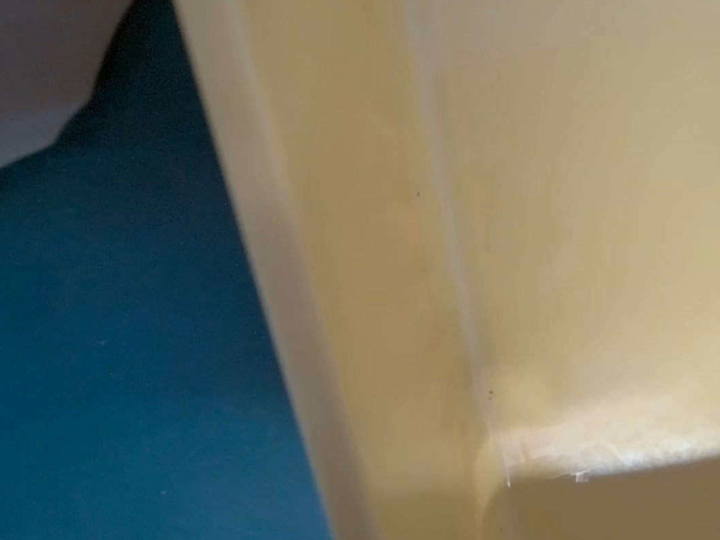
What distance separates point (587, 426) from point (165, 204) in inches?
4.49

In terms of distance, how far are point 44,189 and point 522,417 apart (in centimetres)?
12.5

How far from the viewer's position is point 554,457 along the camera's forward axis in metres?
0.109

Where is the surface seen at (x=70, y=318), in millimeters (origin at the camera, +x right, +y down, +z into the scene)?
(-69, 11, 134)

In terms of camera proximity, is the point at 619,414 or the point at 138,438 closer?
the point at 619,414

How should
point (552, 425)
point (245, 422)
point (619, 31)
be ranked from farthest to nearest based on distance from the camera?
point (245, 422) → point (552, 425) → point (619, 31)

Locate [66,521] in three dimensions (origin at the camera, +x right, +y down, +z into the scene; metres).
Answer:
(-0.078, 0.065, 0.148)

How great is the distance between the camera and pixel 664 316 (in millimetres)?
96

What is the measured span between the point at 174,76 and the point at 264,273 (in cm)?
4.4

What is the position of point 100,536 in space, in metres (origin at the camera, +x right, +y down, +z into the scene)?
(-0.070, 0.070, 0.147)

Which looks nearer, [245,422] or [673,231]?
[673,231]

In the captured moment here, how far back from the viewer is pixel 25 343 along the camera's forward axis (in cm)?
13.8

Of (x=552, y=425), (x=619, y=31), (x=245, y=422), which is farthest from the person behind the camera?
(x=245, y=422)

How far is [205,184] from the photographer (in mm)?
118

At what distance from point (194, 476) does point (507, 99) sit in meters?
0.121

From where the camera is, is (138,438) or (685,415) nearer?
(685,415)

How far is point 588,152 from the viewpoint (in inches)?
3.68

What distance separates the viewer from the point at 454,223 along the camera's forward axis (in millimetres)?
104

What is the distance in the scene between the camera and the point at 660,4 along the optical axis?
0.085 m

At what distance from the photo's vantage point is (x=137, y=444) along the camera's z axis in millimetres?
138

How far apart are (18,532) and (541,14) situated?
187 mm

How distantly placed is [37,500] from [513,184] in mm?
151

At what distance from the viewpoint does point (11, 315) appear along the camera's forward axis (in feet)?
0.450
